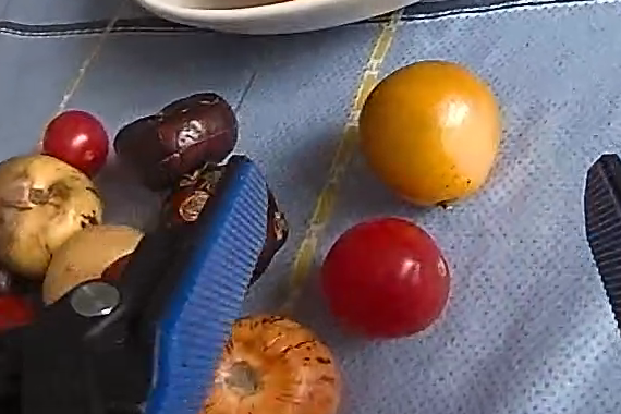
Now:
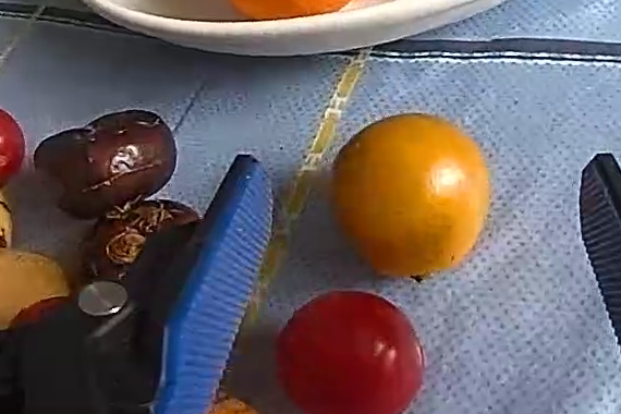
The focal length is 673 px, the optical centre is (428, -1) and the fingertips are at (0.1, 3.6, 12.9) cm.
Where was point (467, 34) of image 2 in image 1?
out of view
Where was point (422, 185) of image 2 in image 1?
[434, 123]
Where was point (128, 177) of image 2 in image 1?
[193, 148]
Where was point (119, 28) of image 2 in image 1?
[179, 27]
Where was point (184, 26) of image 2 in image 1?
[232, 15]
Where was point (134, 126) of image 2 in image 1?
[197, 106]
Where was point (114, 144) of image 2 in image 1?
[180, 121]
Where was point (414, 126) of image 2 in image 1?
[425, 74]
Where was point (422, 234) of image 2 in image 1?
[440, 166]
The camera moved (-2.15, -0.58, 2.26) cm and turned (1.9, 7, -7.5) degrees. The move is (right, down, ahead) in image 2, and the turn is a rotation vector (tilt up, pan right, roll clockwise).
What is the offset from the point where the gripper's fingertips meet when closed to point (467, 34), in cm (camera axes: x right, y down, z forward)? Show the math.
Same point in image 1: out of view, so can't triangulate
Depth by eye ≈ 21.0 cm
Right of the camera = (x - centre x) * depth / focal length = (467 - 428) * 21.0 / 673 = 1.2 cm
Down from the camera = (y - centre y) * depth / focal length = (34 - (-1)) * 21.0 / 673 = 1.1 cm
From the fingertips = (right, down, depth) - fingertips = (1.2, 1.1, 21.0) - (0.1, 3.6, 12.9) = (1.1, -2.5, 8.1) cm
Between the fingers? no
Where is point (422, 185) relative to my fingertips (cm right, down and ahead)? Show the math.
Same point in image 1: (434, 123)
Lens distortion: small
Without the rotation = (434, 123) rotated by (-1.9, -7, 7.5) degrees = (333, 142)
Shift in x = 333 - 422 = -89 px
Pixels from centre = 333 - 428 = -95 px
Depth = (focal length * move right - pixels from centre * move ahead) / shift = (673 * (-2.15) - (-95) * 2.26) / (-89) = (-1446.95 - (-214.7)) / (-89) = -1232.25 / (-89) = 13.8 cm
Right of the camera = (x - centre x) * depth / focal length = (422 - 428) * 13.8 / 673 = -0.1 cm
Down from the camera = (y - centre y) * depth / focal length = (185 - (-1)) * 13.8 / 673 = 3.8 cm
From the fingertips = (right, down, depth) - fingertips = (-0.1, 3.8, 13.8) - (0.1, 3.6, 12.9) = (-0.2, 0.2, 0.9) cm
Between the fingers? maybe
